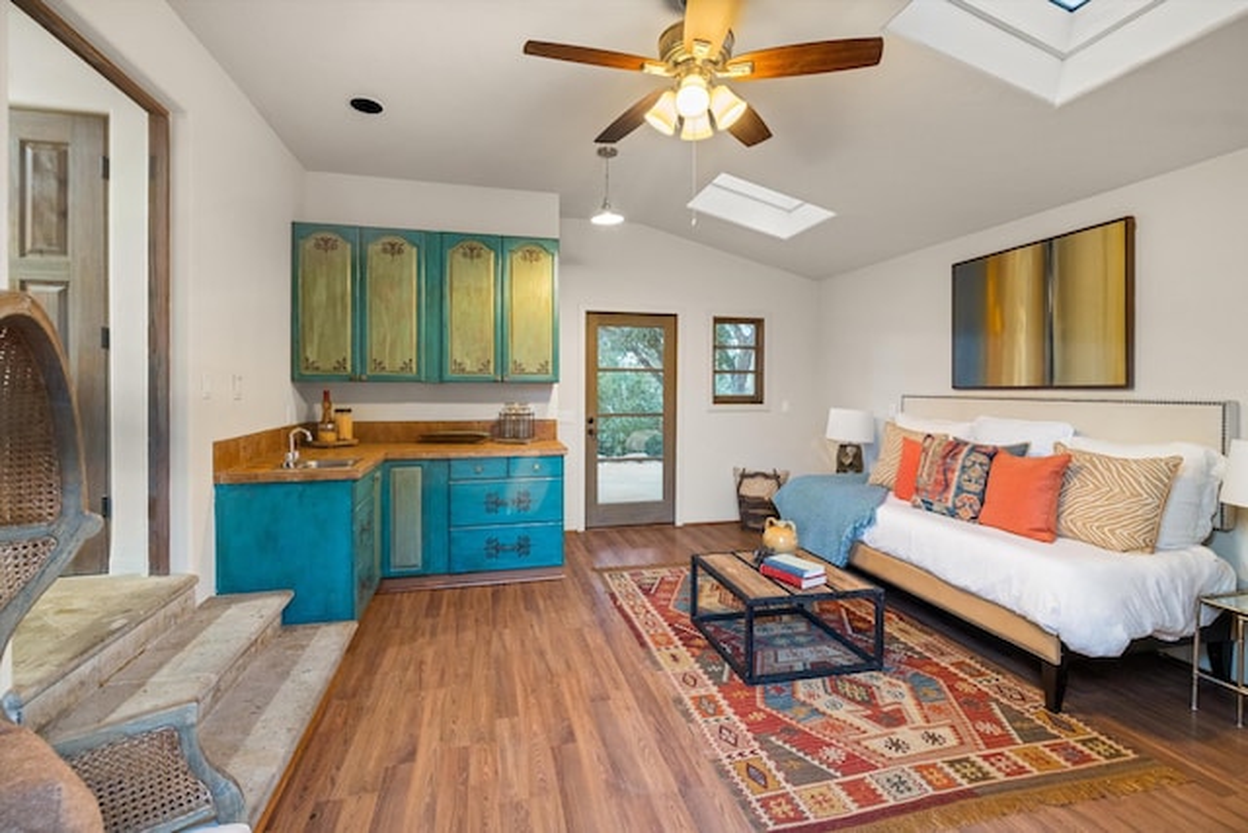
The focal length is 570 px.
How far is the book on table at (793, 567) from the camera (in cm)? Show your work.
Edge pixels: (767, 557), (824, 574)
Real size ≈ 28.2 cm
Size in the image = √((824 − 767)² + (574 − 557)²) = 59 px
Depth = focal length × real size / size in the image = 570 × 28.2 / 59 = 272.4 cm
